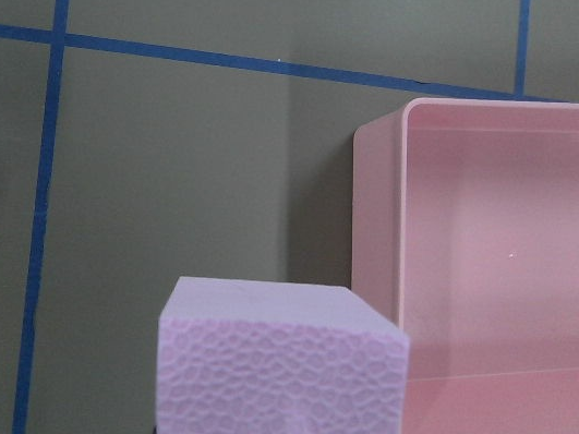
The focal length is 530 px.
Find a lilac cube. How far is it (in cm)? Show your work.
Position in the image: (260, 357)
Endpoints: (159, 355), (407, 362)
Size in the image = sqrt((407 - 159)**2 + (362 - 355)**2) = 248 px
True size ~ 5.3 cm
Distance from the camera = focal length * true size / size in the image = 530 * 5.3 / 248 = 11.3 cm
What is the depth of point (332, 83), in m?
0.452
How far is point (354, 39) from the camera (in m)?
0.456
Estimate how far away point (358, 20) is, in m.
0.457
